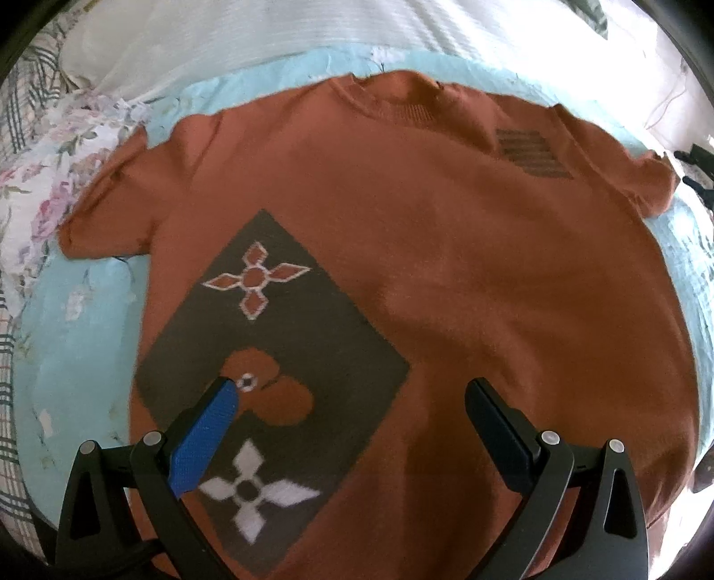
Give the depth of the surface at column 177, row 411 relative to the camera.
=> 13.1 cm.
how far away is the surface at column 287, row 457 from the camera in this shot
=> 12.0 cm.
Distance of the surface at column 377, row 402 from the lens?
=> 13.3 cm.
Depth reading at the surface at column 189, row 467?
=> 6.2 cm.
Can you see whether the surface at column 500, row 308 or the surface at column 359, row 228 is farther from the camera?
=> The surface at column 359, row 228.
